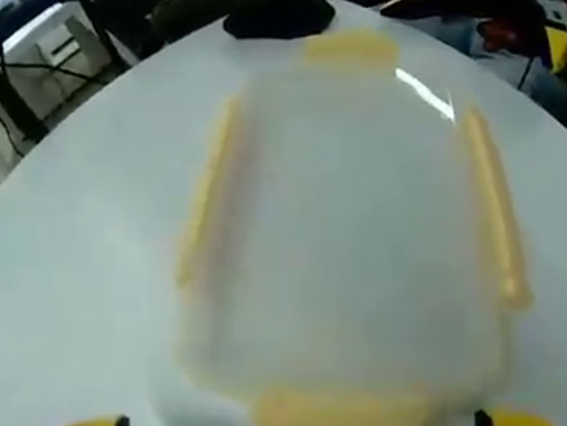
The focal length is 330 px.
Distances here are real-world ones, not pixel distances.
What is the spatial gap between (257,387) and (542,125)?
0.786ft

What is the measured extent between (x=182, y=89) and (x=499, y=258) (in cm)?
24.9

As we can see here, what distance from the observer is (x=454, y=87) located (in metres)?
0.195

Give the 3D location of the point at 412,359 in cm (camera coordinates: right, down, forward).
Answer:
(5.3, 5.8, 11.5)

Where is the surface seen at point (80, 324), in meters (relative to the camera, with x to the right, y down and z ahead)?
(-0.119, 0.058, 0.154)

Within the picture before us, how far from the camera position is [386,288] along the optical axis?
13.3 centimetres

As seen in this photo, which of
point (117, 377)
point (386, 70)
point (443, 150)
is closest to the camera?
point (117, 377)

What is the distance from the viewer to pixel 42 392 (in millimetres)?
135

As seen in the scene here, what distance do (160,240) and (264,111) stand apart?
0.104 meters

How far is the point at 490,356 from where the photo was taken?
10.8 cm

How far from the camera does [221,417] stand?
0.384 ft

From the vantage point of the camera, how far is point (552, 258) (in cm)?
12.3

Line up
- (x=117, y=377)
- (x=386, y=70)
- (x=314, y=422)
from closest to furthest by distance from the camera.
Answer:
(x=314, y=422)
(x=117, y=377)
(x=386, y=70)

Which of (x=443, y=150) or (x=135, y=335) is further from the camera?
(x=443, y=150)

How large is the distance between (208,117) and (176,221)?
0.083 m

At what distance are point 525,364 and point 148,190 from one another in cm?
22.5

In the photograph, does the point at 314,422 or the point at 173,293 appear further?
the point at 173,293

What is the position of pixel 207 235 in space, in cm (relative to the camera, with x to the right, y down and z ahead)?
(-3.9, 1.1, 16.3)

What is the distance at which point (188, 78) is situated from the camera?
254 millimetres

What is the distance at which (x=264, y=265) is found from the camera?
150 millimetres

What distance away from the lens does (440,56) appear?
0.711ft

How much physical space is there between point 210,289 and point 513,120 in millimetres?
214

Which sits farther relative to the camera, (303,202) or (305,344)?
(303,202)
